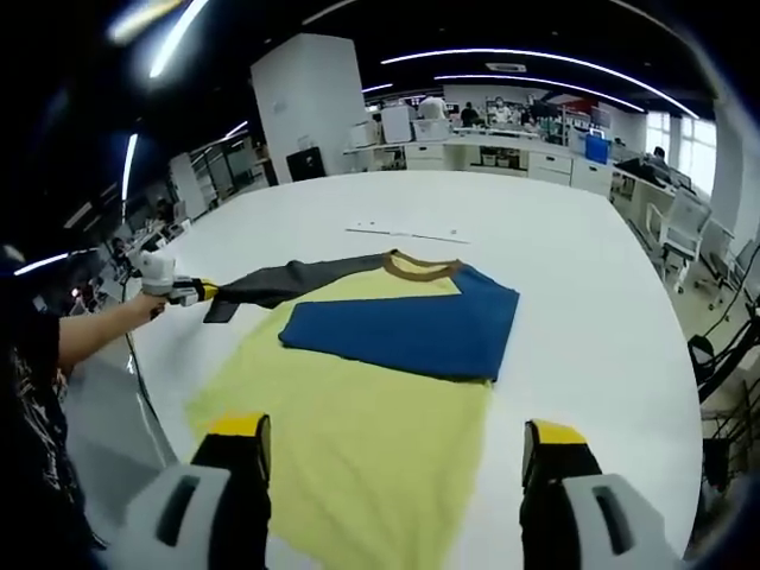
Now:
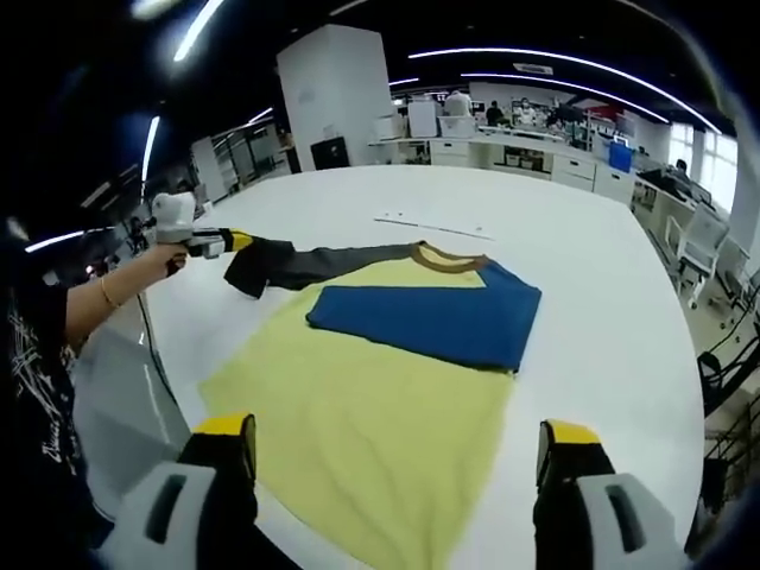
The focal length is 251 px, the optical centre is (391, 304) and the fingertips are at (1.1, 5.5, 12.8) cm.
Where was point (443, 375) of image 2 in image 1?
[418, 389]
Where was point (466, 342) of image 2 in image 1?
[440, 353]
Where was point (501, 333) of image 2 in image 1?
[477, 341]
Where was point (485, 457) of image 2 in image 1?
[466, 468]
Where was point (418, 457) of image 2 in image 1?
[397, 472]
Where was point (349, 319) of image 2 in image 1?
[321, 337]
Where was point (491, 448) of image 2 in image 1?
[471, 459]
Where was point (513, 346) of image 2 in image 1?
[490, 354]
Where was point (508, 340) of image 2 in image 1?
[485, 348]
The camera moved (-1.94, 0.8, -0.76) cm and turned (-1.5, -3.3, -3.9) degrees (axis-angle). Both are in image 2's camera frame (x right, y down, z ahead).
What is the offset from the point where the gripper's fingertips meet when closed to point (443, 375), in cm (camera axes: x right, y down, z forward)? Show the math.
Match in image 1: (418, 389)
Lens distortion: too large to triangulate
Depth: about 25.8 cm
Right of the camera: about 5.6 cm
Down from the camera: about 7.7 cm
From the fingertips = (right, down, depth) - fingertips = (5.6, 7.7, 25.8) - (1.1, 5.5, 12.8) = (4.5, 2.2, 13.0) cm
Between the fingers? no
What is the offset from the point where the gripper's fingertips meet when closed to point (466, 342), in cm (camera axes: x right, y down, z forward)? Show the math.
Match in image 1: (440, 353)
Lens distortion: too large to triangulate
Depth: about 28.1 cm
Right of the camera: about 8.7 cm
Down from the camera: about 4.5 cm
From the fingertips = (right, down, depth) - fingertips = (8.7, 4.5, 28.1) - (1.1, 5.5, 12.8) = (7.6, -1.0, 15.3) cm
Between the fingers? no
